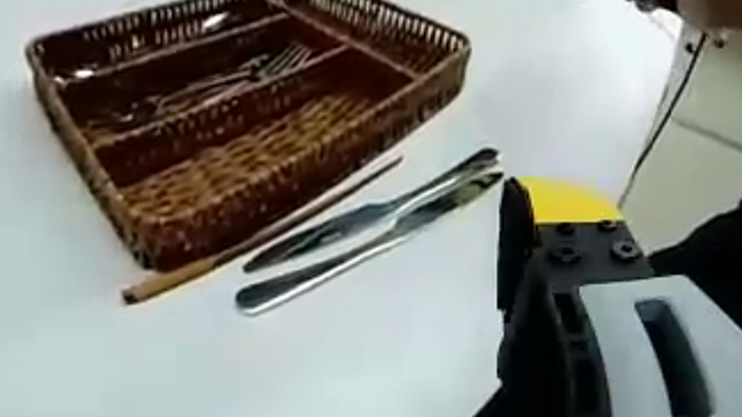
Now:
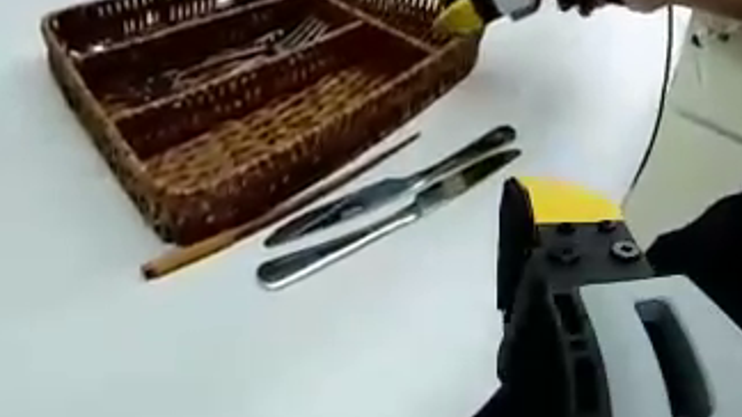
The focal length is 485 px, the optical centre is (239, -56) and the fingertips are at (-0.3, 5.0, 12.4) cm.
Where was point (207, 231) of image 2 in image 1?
[185, 258]
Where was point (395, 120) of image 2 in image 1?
[377, 146]
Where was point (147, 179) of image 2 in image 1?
[124, 208]
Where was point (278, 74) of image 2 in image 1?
[260, 101]
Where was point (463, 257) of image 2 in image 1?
[443, 279]
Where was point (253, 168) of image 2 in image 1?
[230, 197]
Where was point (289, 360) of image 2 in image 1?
[267, 384]
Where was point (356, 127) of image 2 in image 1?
[335, 155]
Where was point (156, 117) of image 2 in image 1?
[137, 145]
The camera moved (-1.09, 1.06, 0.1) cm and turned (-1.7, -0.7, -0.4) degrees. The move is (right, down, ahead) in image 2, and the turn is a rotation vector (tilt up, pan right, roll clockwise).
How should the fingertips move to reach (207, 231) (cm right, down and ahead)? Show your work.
Match in image 1: (185, 258)
Lens distortion: too large to triangulate
Depth ≈ 25.4 cm
Right of the camera ≈ -1.9 cm
Down from the camera ≈ 17.2 cm
Offset = (right, down, depth) − fingertips = (-1.9, 17.2, 25.4) − (-0.3, 5.0, 12.4) = (-1.6, 12.2, 13.0) cm
Would closing now pinch that exact spot? no
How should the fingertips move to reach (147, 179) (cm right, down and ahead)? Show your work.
Match in image 1: (124, 208)
Lens distortion: too large to triangulate
Depth ≈ 24.2 cm
Right of the camera ≈ -5.1 cm
Down from the camera ≈ 13.0 cm
Offset = (right, down, depth) − fingertips = (-5.1, 13.0, 24.2) − (-0.3, 5.0, 12.4) = (-4.8, 8.0, 11.8) cm
Would closing now pinch that exact spot? no
